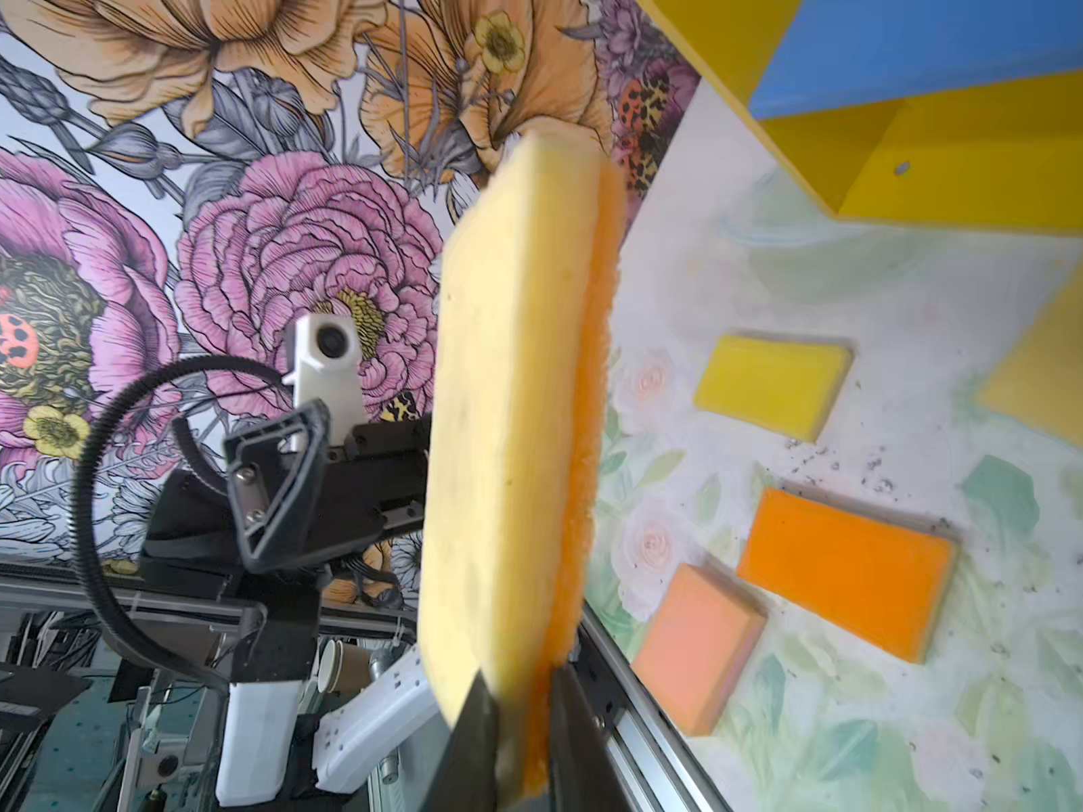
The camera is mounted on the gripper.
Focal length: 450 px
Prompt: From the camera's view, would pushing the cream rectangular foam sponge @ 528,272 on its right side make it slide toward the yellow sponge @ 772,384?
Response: No

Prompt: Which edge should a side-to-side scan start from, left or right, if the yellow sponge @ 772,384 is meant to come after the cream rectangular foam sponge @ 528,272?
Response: Left

